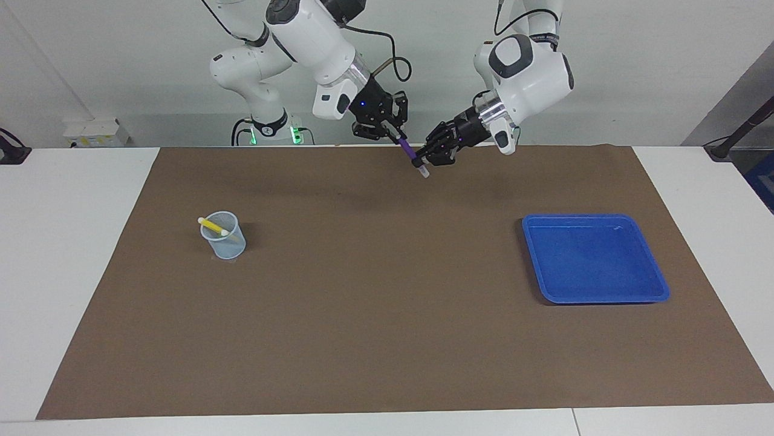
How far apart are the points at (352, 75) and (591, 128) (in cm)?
187.9
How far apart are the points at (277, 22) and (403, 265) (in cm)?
63.9
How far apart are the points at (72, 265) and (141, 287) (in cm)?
20.6
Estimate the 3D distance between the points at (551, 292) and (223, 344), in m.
0.800
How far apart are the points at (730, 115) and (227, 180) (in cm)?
295.7
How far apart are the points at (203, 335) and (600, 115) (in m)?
2.108
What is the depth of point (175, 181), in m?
1.136
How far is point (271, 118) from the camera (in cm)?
125.4
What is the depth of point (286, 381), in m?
0.818
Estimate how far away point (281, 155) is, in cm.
121.2
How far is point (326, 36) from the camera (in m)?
0.569
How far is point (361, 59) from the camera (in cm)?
64.1
